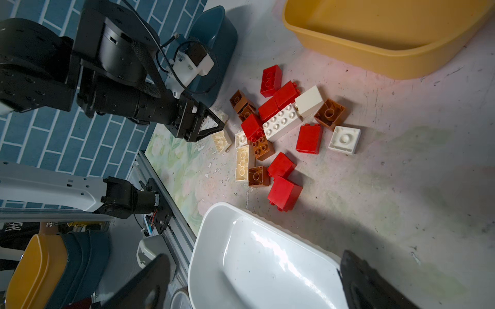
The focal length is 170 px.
The yellow tub seen at <397, 37> is located 32 cm from the end effector's fingertips.
